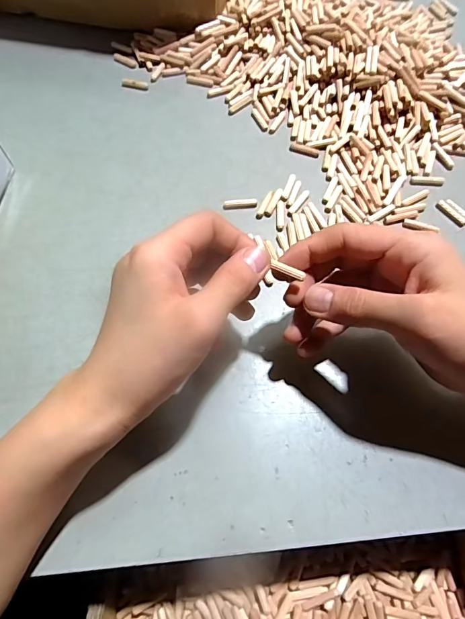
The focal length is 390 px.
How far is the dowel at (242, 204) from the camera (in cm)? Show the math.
Opposite edges: (222, 205), (257, 203)
True size ≈ 3.1 cm
Size in the image = √((257 − 222)² + (205 − 203)²) = 35 px
Depth = focal length × true size ÷ size in the image = 390 × 3.1 ÷ 35 = 34.5 cm
